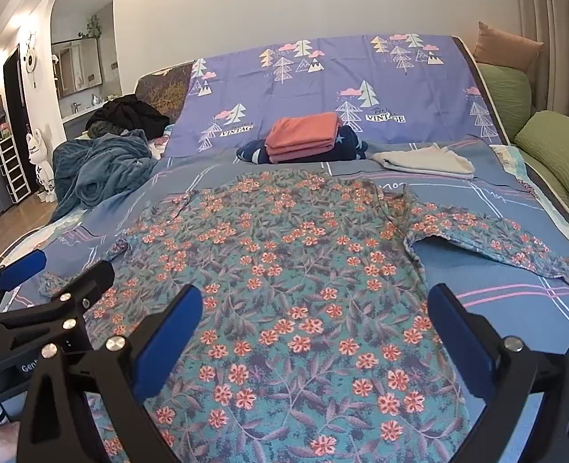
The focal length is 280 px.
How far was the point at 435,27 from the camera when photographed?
99.4cm

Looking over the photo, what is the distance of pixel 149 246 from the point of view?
1.355ft

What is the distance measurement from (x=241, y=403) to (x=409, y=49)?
146.0 cm

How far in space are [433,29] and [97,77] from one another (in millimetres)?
4062

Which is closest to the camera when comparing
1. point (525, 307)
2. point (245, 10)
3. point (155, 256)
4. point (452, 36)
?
point (525, 307)

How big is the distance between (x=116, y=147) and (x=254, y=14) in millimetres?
1028

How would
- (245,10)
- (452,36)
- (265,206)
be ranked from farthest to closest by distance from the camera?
(245,10), (452,36), (265,206)

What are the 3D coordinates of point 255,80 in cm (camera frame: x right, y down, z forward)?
(-15.6, -72.9, 119.4)

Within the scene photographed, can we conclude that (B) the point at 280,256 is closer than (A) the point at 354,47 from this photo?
Yes

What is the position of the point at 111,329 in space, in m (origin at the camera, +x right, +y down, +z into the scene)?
(-0.214, 0.123, 0.271)

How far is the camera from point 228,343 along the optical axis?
25.0 centimetres

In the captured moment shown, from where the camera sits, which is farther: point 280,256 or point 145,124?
point 145,124

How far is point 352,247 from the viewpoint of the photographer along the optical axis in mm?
348

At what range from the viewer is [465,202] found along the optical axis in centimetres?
41.0

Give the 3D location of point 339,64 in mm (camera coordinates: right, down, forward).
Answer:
(243, -777, 1090)

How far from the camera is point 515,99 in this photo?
2.878 feet

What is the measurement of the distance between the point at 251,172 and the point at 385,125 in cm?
58.9

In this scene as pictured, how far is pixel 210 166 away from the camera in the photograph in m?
0.747

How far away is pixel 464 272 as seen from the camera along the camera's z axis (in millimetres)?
275

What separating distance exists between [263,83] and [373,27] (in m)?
0.678

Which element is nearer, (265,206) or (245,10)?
(265,206)

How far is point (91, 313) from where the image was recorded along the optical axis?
0.981 ft

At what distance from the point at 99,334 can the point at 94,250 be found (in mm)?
433
